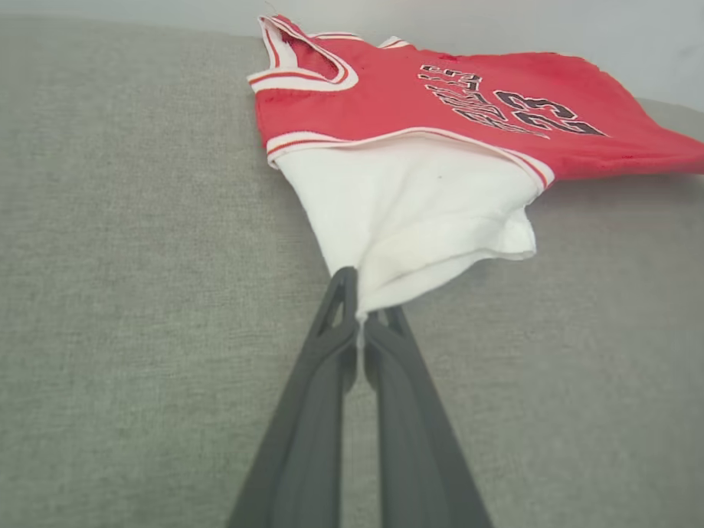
Q1. Could you estimate how far pixel x=466, y=345 is from the camera? Answer in inches.
A1. Approximately 7.7 inches.

Q2. Of pixel x=66, y=479 and pixel x=205, y=284, which one is farther from the camera?
A2. Pixel x=205, y=284.

Q3. What distance separates pixel x=95, y=167 from the camera? Answer in inches.
A3. Approximately 8.4 inches.

Q4. Give the depth of pixel x=155, y=358 relative to the camera. Answer in inches.
A4. Approximately 6.5 inches.

Q5. What's the distance from my viewpoint to pixel x=217, y=279? Answer in inches.
A5. Approximately 7.4 inches.

Q6. Measure the straight-line distance from pixel x=205, y=284 to pixel x=66, y=479. Answer in inches.
A6. Approximately 3.5 inches.

Q7. How far is it from pixel x=466, y=345 over to pixel x=217, y=279? Answer in inches.
A7. Approximately 5.2 inches.

Q8. How far is pixel x=486, y=478 from me, looking through this camera? Answer in inches.
A8. Approximately 6.6 inches.

